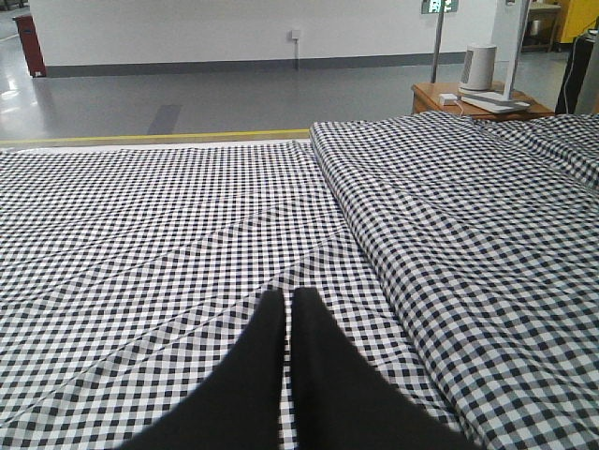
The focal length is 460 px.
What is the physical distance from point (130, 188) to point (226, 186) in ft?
0.817

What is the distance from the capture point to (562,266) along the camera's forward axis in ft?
2.348

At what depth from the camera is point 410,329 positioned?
2.272 feet

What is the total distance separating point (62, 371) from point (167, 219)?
444 mm

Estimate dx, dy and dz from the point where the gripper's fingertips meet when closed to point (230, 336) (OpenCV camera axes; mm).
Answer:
(-93, 178, 614)

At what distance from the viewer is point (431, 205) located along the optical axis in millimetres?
919

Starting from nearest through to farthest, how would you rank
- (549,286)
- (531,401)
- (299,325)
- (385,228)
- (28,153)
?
(299,325) → (531,401) → (549,286) → (385,228) → (28,153)

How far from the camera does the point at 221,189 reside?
1204 mm

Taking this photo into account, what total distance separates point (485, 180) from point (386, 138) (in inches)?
13.39

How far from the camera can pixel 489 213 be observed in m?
0.884

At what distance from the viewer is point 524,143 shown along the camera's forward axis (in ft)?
4.328

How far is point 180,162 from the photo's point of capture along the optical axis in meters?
1.372

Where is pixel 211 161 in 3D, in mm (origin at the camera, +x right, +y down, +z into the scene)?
(-229, -126, 1374)

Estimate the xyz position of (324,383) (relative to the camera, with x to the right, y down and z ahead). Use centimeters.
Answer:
(0.6, 2.9, 7.5)

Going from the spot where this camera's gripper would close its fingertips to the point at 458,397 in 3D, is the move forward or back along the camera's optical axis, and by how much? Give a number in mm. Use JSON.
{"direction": "forward", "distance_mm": 441}

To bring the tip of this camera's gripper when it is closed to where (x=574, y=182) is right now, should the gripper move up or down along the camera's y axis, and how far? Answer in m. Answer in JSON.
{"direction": "up", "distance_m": 0.076}

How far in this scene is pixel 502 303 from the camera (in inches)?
25.59

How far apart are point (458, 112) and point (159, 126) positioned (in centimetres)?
226.0

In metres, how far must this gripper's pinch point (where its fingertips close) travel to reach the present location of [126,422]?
0.578

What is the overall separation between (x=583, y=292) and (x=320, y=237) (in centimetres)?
47.8

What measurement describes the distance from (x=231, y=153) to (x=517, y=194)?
32.19 inches

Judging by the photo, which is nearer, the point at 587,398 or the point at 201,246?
the point at 587,398

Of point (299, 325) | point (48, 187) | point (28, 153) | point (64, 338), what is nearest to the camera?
point (299, 325)

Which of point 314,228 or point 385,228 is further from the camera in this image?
point 314,228

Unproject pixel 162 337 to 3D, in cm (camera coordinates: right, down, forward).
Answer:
(-19.8, 20.8, 72.7)

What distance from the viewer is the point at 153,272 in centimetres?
88.8

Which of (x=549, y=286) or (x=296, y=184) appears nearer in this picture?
(x=549, y=286)
